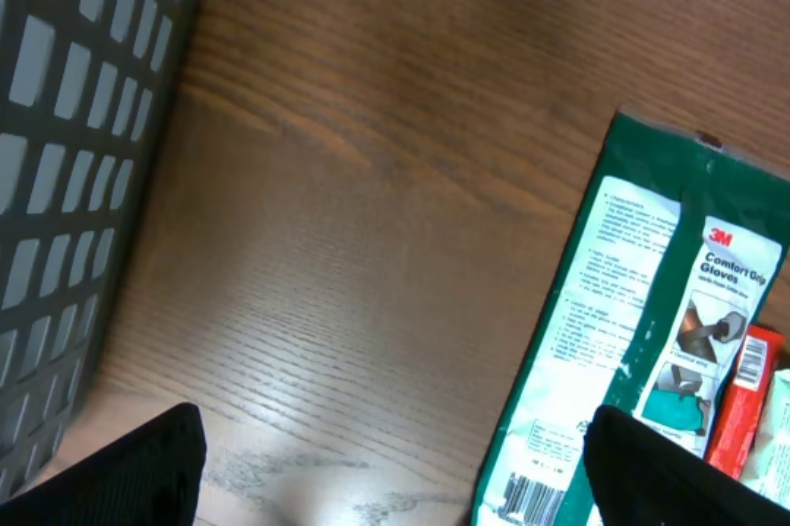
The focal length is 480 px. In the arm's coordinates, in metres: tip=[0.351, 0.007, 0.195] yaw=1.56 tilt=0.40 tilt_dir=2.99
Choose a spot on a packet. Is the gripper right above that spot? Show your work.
Packet: at (740, 411)
Where the gripper would land: (369, 295)
Offset right in the picture ~ 0.239 m
Offset up in the picture ~ -0.071 m
Picture right, in the arm's axes = (cos(yaw), sin(yaw)) = (cos(1.56), sin(1.56)) = (0.011, 1.000)
Picture up, in the arm's axes = (-sin(yaw), cos(yaw)) = (-1.000, 0.011)
Move = offset right * picture right + offset up * picture up = 0.239 * (0.011, 1.000) + (-0.071) * (-1.000, 0.011) = (0.074, 0.238) m
New position = tip + move = (0.351, 0.007) + (0.074, 0.238) = (0.425, 0.245) m
Length of the move = sqrt(0.074**2 + 0.238**2) = 0.249 m
Lined up (within 0.02 m)? 0.249 >= 0.02, so no
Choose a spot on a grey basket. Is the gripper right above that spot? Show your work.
Grey basket: at (47, 72)
Where the gripper would land: (369, 295)
Offset right in the picture ~ -0.108 m
Offset up in the picture ~ 0.091 m
Picture right, in the arm's axes = (cos(yaw), sin(yaw)) = (cos(1.56), sin(1.56)) = (0.011, 1.000)
Picture up, in the arm's axes = (-sin(yaw), cos(yaw)) = (-1.000, 0.011)
Move = offset right * picture right + offset up * picture up = -0.108 * (0.011, 1.000) + 0.091 * (-1.000, 0.011) = (-0.092, -0.107) m
New position = tip + move = (0.351, 0.007) + (-0.092, -0.107) = (0.259, -0.100) m
Length of the move = sqrt((-0.092)**2 + (-0.107)**2) = 0.141 m
Lined up (within 0.02 m)? 0.141 >= 0.02, so no
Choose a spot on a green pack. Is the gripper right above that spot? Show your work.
Green pack: at (675, 250)
Where the gripper would land: (369, 295)
Offset right in the picture ~ 0.187 m
Offset up in the picture ~ 0.032 m
Picture right, in the arm's axes = (cos(yaw), sin(yaw)) = (cos(1.56), sin(1.56)) = (0.011, 1.000)
Picture up, in the arm's axes = (-sin(yaw), cos(yaw)) = (-1.000, 0.011)
Move = offset right * picture right + offset up * picture up = 0.187 * (0.011, 1.000) + 0.032 * (-1.000, 0.011) = (-0.030, 0.187) m
New position = tip + move = (0.351, 0.007) + (-0.030, 0.187) = (0.321, 0.194) m
Length of the move = sqrt((-0.030)**2 + 0.187**2) = 0.189 m
Lined up (within 0.02 m)? 0.189 >= 0.02, so no
